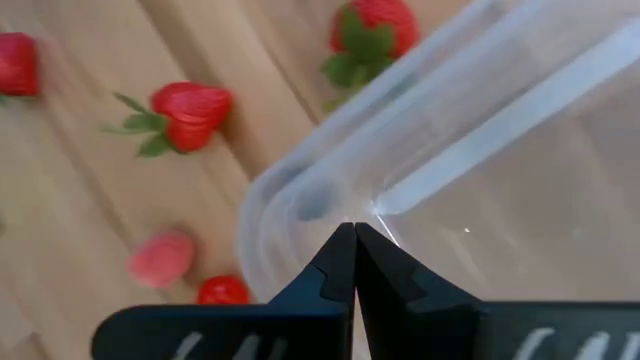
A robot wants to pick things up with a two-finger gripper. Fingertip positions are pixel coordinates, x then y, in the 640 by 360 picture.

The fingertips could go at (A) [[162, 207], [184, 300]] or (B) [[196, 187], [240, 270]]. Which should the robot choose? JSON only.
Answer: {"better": "A", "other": "misses"}

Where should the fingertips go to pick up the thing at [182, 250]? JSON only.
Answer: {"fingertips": [[148, 217], [191, 293]]}

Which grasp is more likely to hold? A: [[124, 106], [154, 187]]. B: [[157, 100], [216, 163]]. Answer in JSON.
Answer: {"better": "B", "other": "slips"}

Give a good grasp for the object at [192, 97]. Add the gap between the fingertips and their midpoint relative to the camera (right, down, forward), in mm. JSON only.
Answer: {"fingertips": [[158, 57], [213, 186]], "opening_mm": 67, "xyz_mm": [-68, -29, 158]}

